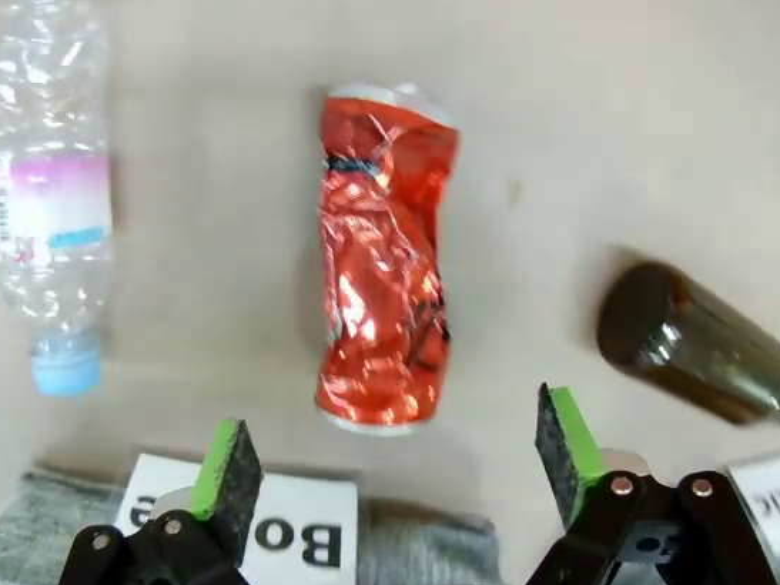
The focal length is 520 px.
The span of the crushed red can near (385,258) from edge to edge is 4 cm.
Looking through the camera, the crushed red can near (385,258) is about 19 cm away.
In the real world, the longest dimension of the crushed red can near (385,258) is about 12 cm.
